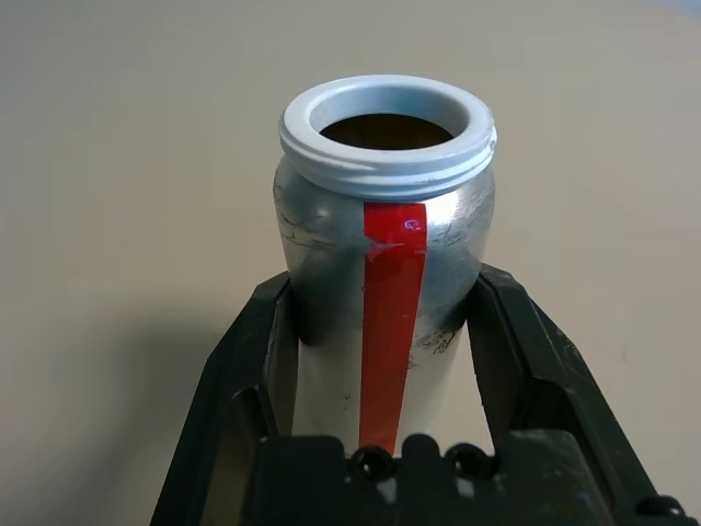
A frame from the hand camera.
bottle in frame: yes
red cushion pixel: no red cushion in this image
